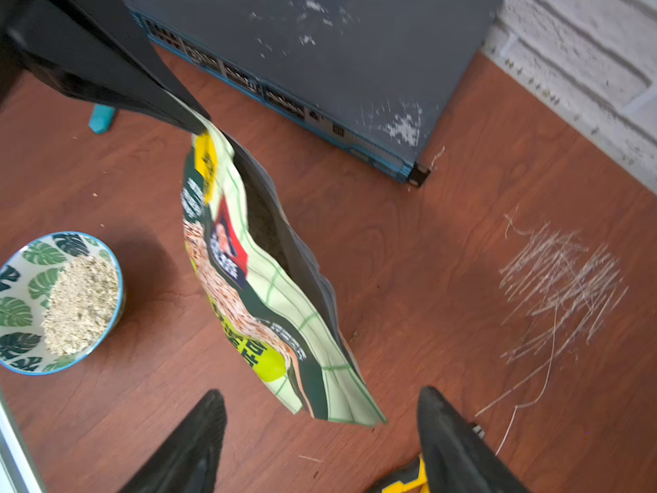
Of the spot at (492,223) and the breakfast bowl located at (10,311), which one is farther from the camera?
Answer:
spot at (492,223)
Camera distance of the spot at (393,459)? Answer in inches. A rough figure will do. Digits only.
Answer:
12
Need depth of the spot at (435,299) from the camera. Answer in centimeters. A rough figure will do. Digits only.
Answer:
34
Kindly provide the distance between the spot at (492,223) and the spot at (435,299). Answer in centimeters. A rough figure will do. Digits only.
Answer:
12
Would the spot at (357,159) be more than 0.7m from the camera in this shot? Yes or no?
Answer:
no
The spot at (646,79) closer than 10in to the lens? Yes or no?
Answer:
no
